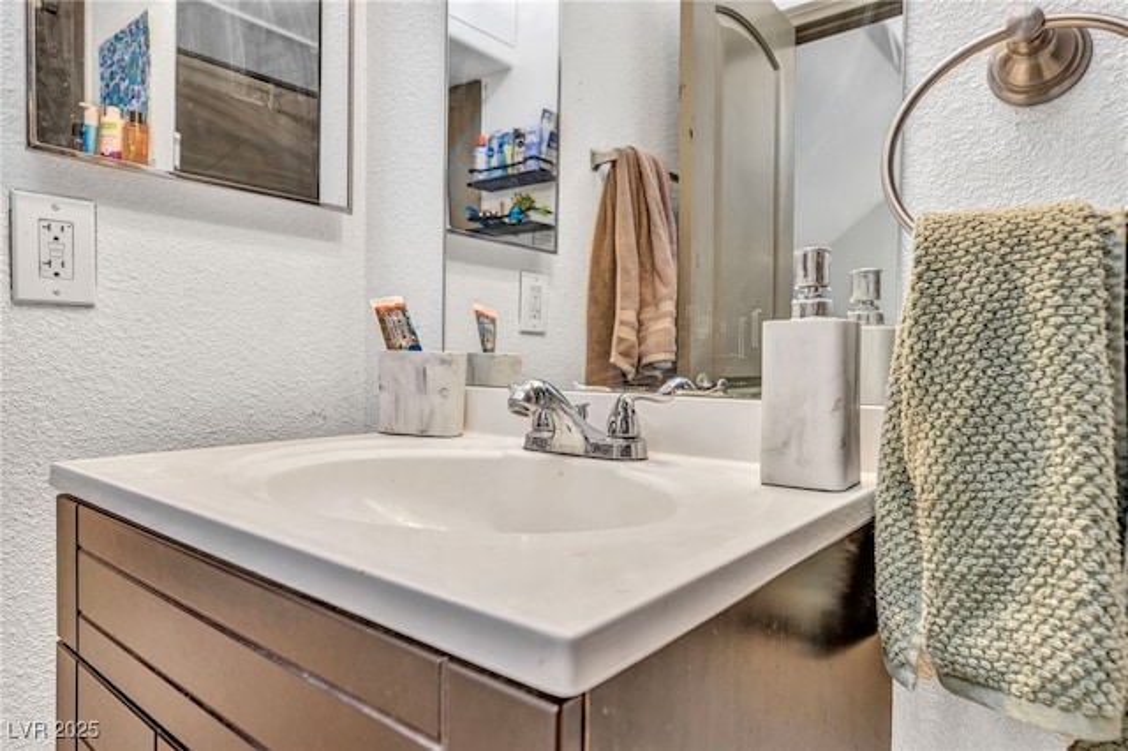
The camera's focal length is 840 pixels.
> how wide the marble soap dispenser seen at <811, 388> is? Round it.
Approximately 3 inches.
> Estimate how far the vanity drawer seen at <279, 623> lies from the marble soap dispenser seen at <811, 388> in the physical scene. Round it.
Roughly 18 inches.
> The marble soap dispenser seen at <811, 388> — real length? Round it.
I'd say 8 inches.
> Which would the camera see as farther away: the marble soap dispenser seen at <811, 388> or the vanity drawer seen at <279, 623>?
That's the marble soap dispenser.
